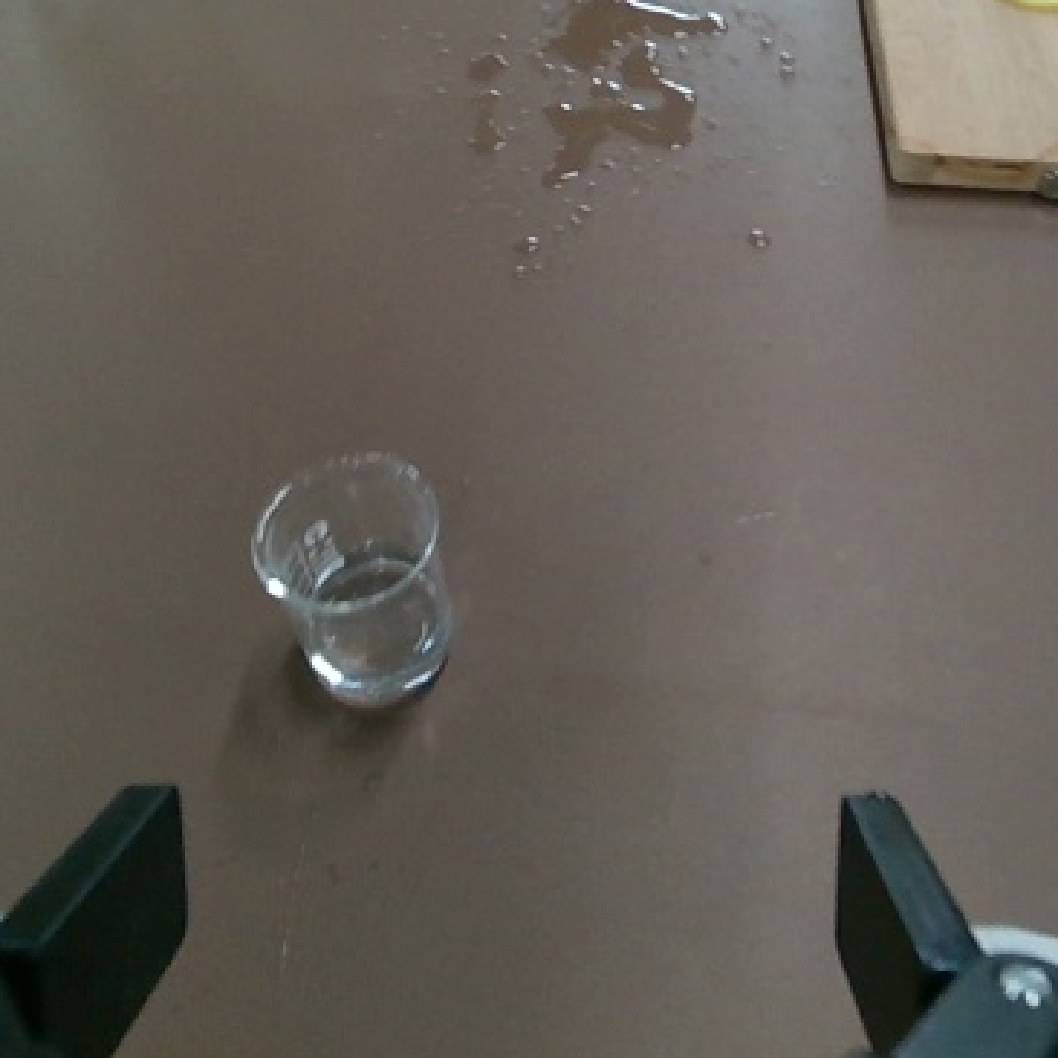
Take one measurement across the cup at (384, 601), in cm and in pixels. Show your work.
Physical size ≈ 7.6 cm
Edges: (310, 471), (429, 680)
Size in pixels = √((429 - 310)² + (680 - 471)²) = 241 px
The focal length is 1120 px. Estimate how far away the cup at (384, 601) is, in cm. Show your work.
Distance = focal length × physical size / size in pixels = 1120 × 7.6 / 241 = 35.3 cm
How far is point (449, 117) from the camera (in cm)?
50.6
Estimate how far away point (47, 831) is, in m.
0.301
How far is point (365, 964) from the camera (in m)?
0.280
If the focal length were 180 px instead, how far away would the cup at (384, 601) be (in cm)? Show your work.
Distance = focal length × physical size / size in pixels = 180 × 7.6 / 241 = 5.7 cm
